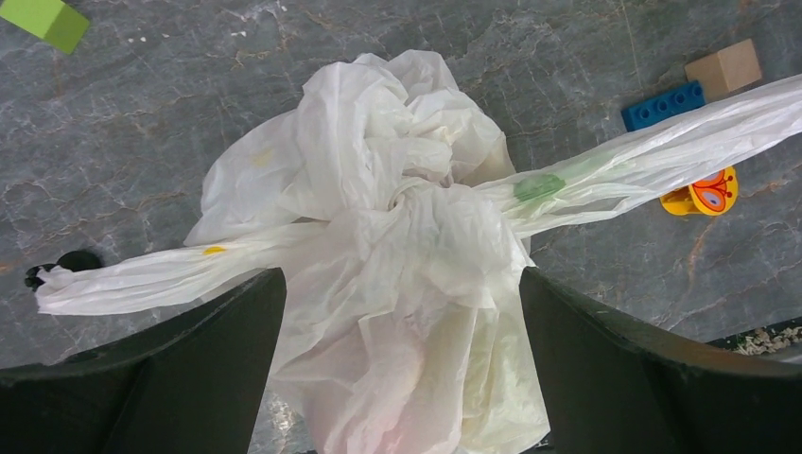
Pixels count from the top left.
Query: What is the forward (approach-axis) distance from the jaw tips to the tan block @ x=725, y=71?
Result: 190 millimeters
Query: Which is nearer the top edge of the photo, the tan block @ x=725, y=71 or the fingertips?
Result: the tan block @ x=725, y=71
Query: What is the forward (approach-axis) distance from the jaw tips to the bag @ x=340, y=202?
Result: 31 millimeters
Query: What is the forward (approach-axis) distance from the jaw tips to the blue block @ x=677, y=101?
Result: 187 millimeters
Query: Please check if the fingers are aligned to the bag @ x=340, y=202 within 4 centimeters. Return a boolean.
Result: true
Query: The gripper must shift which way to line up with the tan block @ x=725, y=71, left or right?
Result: right
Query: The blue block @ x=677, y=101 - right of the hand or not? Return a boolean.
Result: true
